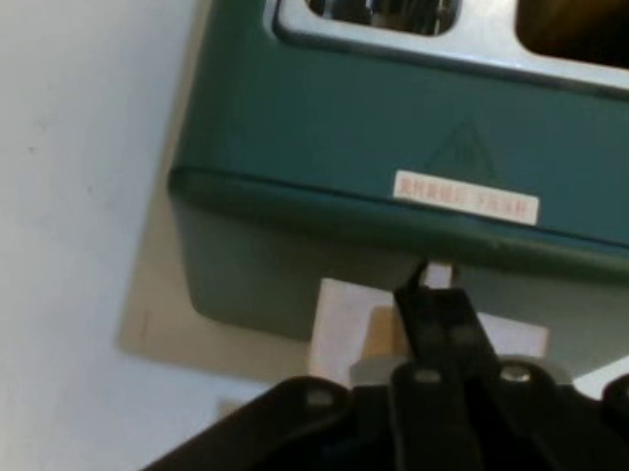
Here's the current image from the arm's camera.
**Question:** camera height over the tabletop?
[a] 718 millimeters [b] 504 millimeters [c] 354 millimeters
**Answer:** c

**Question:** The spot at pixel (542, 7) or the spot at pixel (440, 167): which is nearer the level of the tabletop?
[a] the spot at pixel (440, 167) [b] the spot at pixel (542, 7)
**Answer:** b

